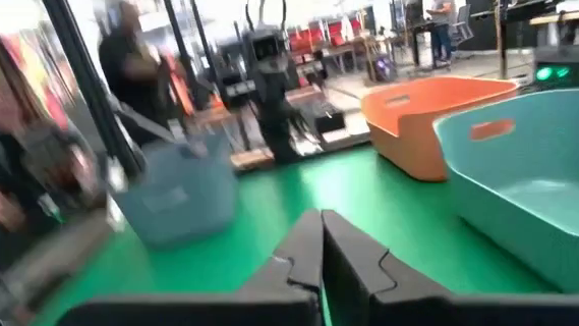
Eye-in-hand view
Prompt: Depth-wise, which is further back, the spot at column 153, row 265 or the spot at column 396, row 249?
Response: spot at column 153, row 265

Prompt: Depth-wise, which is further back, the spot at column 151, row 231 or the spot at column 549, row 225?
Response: spot at column 151, row 231

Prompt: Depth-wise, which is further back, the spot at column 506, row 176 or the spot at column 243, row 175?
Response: spot at column 243, row 175

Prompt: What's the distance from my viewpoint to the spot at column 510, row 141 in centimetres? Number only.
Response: 42.7

